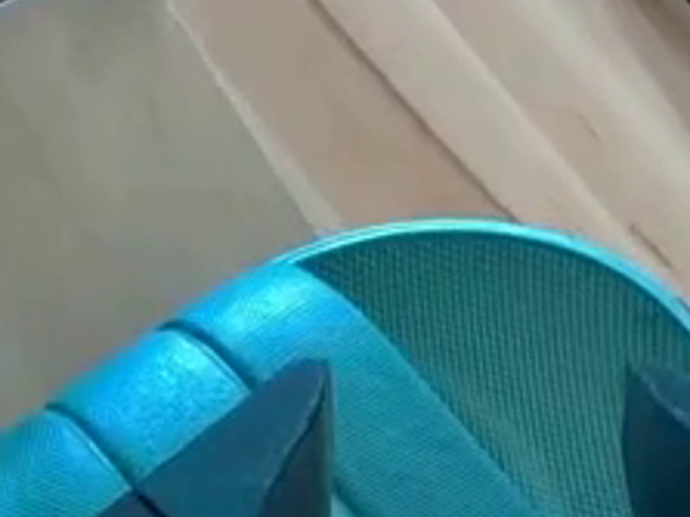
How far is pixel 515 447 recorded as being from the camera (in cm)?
20.3

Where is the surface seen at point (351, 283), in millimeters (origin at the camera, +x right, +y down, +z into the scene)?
(2, 5, 206)

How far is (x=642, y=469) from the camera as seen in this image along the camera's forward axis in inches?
3.90

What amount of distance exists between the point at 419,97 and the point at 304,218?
192 mm

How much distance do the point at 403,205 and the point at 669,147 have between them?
119mm

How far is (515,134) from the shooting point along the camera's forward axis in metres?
0.409

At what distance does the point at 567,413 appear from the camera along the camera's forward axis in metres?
0.204

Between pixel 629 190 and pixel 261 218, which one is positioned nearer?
pixel 261 218

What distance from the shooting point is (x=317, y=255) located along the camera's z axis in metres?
0.205

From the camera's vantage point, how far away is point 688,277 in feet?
1.323

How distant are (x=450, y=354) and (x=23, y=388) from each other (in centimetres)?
8.7

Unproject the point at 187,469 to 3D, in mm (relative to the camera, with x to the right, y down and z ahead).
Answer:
(-12, 16, 80)

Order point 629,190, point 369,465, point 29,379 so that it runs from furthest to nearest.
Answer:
point 629,190 → point 29,379 → point 369,465

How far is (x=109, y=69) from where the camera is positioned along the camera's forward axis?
0.231 metres

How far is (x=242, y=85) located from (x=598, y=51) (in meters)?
0.152

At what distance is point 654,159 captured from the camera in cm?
41.5

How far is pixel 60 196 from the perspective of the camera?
8.75 inches

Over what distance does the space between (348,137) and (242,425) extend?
0.316 meters

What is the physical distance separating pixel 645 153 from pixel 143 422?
12.03 inches

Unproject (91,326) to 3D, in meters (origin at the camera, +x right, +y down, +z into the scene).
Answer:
(-0.053, 0.014, 0.215)

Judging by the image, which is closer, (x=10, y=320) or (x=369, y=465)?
(x=369, y=465)

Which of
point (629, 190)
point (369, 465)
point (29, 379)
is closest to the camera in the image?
point (369, 465)
